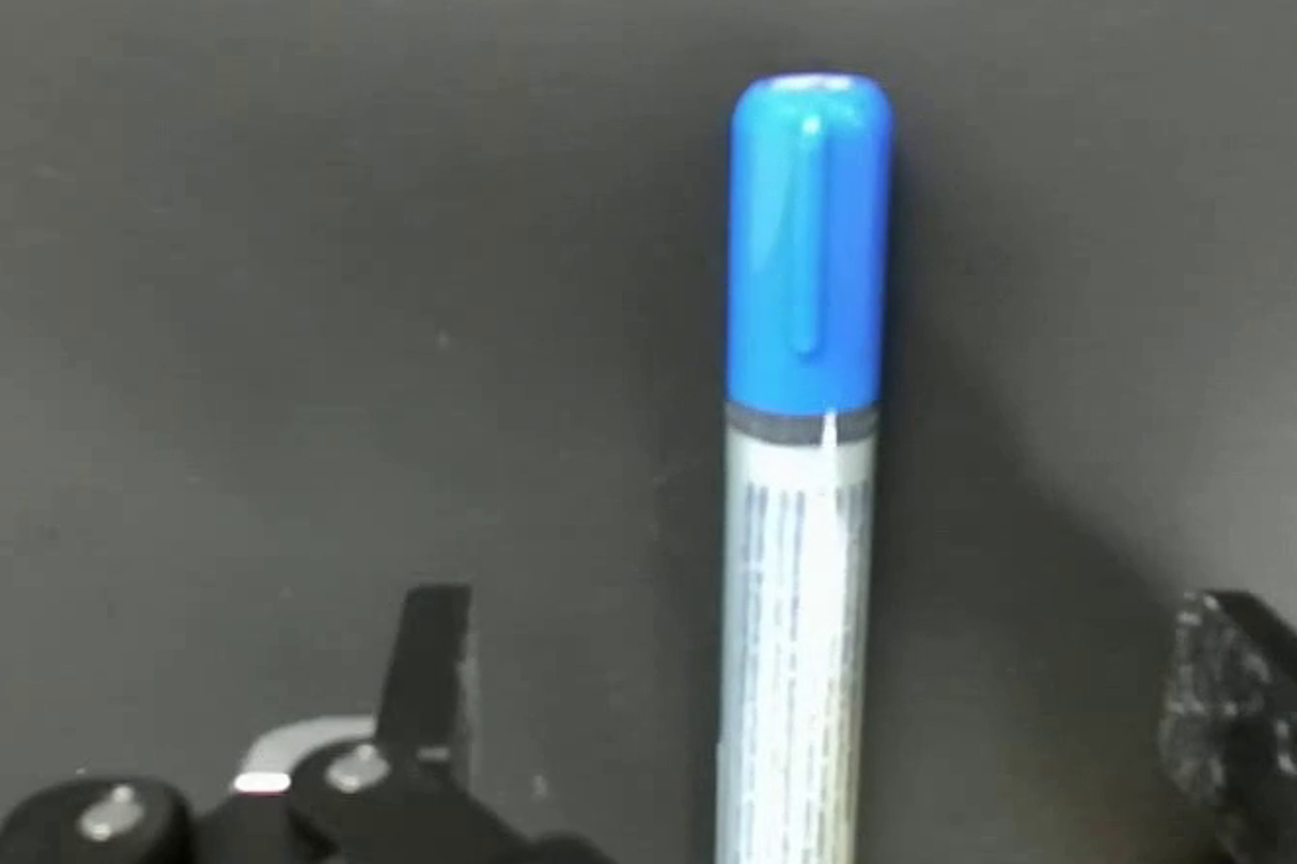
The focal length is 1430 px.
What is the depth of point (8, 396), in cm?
18.9
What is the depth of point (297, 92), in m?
0.172
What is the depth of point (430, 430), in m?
0.187
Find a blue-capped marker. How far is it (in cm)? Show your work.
Position in the image: (804, 558)
Edge pixels: (723, 520), (871, 523)
Apparent size = sqrt((871 - 723)**2 + (523 - 520)**2) = 148 px
True size ~ 1.8 cm
Distance = focal length * true size / apparent size = 1430 * 1.8 / 148 = 17.4 cm
